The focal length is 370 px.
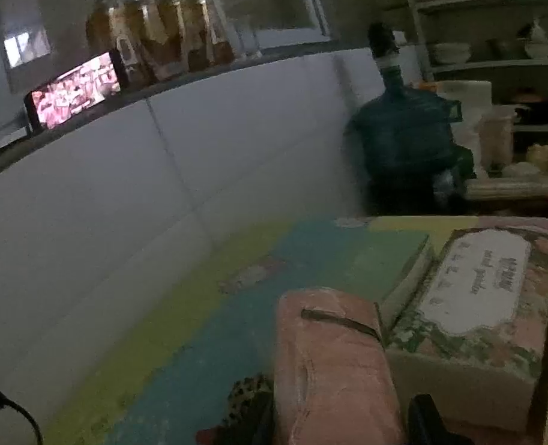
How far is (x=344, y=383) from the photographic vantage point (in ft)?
0.35

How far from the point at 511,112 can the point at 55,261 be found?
4.621ft

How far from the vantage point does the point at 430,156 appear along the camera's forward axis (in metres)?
0.90

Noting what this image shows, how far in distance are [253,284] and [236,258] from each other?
9.6 cm

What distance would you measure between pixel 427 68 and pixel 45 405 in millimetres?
1913

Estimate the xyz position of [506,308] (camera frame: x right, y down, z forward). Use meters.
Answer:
(0.120, 0.041, 0.160)

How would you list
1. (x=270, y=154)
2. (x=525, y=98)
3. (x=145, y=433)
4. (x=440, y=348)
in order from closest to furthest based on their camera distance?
(x=440, y=348)
(x=145, y=433)
(x=270, y=154)
(x=525, y=98)

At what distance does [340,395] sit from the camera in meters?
0.10

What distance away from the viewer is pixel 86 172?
0.43m

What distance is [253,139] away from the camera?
2.236ft

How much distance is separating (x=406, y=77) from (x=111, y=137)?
54.23 inches

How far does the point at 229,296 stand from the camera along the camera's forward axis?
0.41m

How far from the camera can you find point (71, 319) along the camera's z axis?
389 millimetres

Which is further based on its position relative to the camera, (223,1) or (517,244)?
(223,1)

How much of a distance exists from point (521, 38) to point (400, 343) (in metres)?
1.96

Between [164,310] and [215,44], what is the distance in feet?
1.48

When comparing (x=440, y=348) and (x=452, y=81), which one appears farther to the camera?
(x=452, y=81)

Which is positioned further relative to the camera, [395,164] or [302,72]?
[395,164]

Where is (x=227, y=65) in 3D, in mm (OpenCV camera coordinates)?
(-94, -289, 635)

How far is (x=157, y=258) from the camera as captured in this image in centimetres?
50.1

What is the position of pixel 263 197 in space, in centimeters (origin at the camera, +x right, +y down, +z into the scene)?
(-2.0, -4.6, 69.2)

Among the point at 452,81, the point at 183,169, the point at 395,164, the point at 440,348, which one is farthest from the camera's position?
the point at 452,81

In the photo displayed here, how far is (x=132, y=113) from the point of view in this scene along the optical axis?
1.591ft
